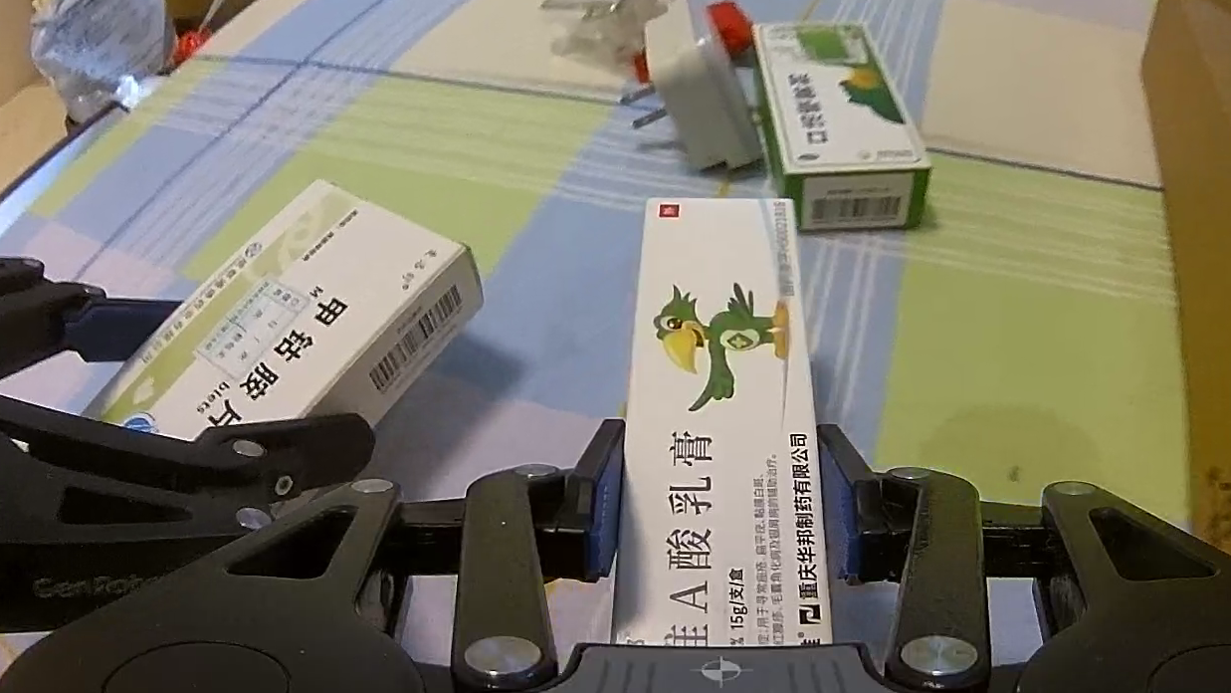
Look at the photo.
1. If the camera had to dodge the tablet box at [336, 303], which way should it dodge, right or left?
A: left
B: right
B: right
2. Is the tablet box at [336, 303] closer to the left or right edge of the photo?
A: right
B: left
B: left
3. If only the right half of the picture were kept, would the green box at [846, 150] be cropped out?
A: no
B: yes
A: no
